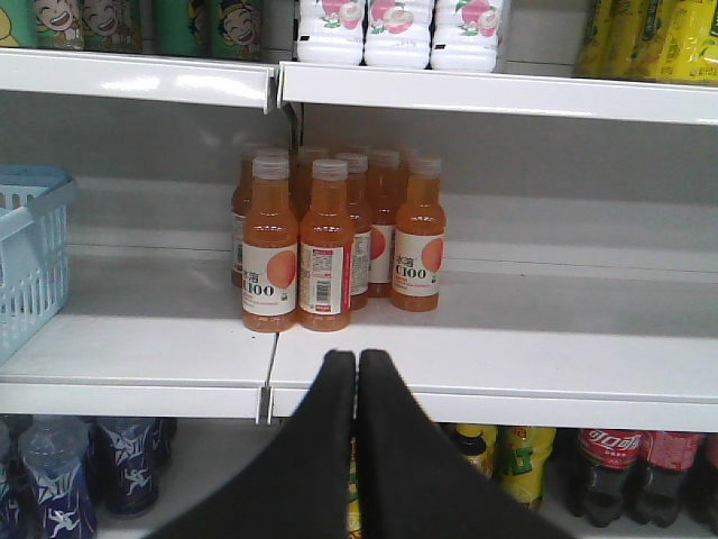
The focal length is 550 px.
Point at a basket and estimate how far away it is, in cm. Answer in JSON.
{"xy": [30, 292], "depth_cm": 58.2}
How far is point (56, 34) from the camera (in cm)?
52.9
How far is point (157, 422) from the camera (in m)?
0.781
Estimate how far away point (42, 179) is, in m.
0.638
